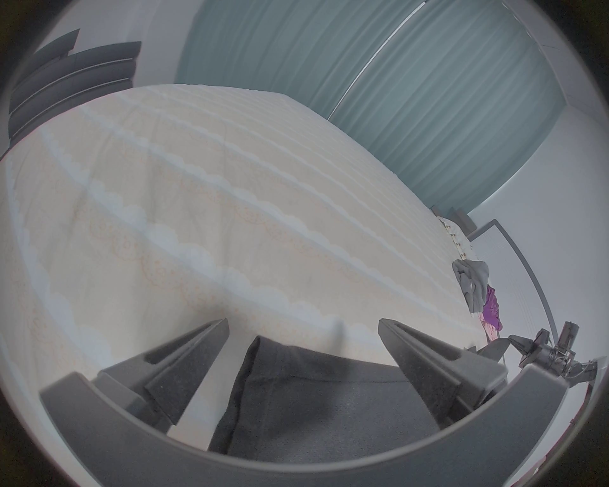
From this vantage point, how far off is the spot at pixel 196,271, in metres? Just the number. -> 0.089
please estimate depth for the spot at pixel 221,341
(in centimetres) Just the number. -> 7.4
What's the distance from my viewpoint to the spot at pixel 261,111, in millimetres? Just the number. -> 339
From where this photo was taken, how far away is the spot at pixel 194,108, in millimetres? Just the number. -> 199
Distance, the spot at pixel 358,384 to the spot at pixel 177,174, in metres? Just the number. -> 0.228
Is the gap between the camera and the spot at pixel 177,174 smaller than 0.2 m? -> Yes.
